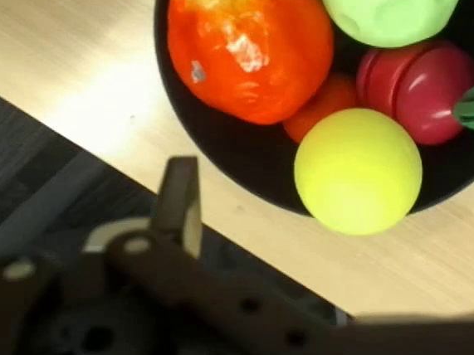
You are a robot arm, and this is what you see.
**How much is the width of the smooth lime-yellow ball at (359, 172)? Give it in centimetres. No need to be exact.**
about 6 cm

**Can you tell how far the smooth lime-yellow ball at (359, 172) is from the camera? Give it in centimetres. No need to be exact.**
about 27 cm

